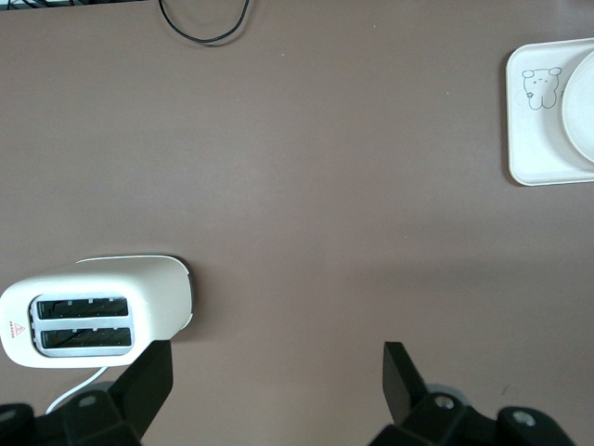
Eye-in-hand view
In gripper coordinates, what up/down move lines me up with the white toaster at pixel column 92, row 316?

90 mm down

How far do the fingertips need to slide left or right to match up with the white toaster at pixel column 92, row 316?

277 mm to the left

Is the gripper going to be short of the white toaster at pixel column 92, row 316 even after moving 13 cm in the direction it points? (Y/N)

Y

